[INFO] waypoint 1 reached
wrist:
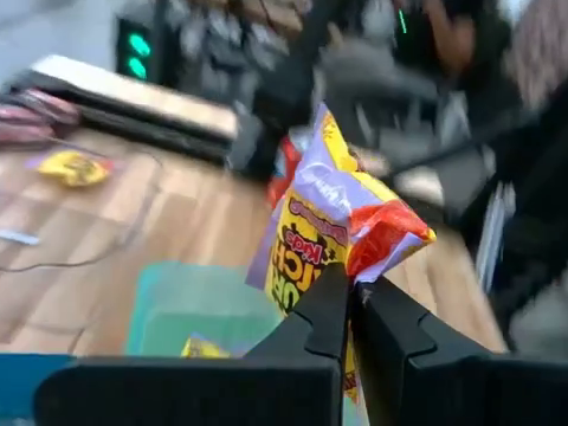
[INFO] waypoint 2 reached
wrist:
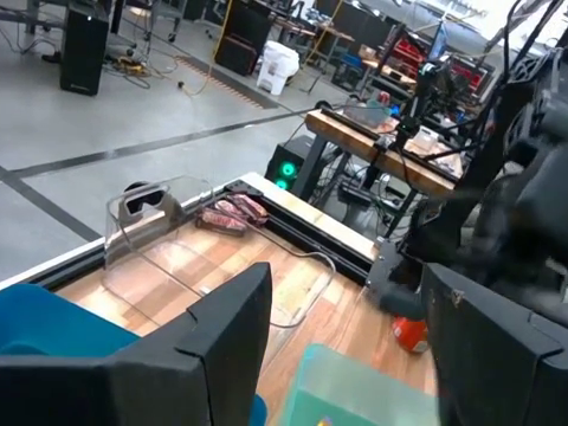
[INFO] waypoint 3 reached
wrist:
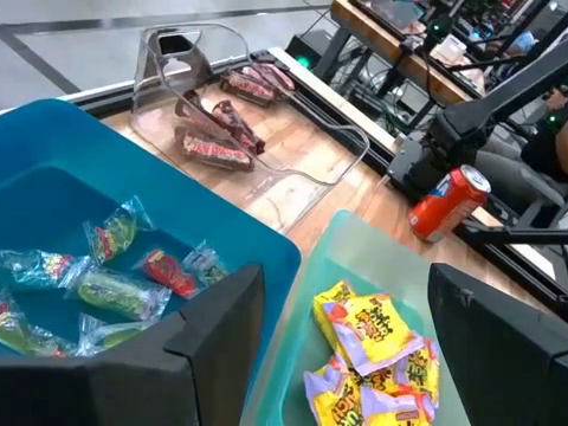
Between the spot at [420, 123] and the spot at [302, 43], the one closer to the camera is the spot at [302, 43].
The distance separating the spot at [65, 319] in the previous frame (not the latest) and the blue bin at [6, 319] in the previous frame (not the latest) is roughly 48 mm.
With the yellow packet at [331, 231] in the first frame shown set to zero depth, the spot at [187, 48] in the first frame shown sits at 2211 mm.
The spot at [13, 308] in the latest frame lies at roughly 268 mm from the camera.
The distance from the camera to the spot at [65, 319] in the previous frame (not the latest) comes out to 365 mm.
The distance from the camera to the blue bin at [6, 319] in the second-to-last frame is 359 mm.
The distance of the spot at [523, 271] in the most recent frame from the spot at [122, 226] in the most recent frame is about 653 mm.
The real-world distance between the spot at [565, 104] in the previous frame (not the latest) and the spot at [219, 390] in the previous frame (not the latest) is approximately 347 mm.
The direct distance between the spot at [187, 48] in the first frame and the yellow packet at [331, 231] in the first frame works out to 2487 mm.
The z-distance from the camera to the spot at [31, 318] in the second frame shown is 370 mm.
